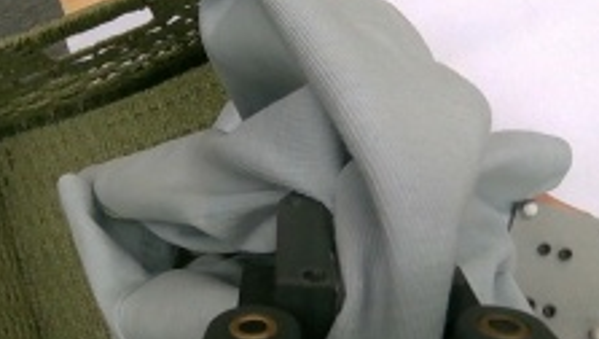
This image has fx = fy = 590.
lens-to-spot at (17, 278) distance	428 mm
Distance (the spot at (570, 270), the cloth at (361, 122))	161 mm
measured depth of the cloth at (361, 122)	87 mm
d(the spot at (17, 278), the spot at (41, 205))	59 mm
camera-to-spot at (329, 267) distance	85 mm
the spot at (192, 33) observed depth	431 mm
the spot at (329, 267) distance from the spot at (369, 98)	26 mm
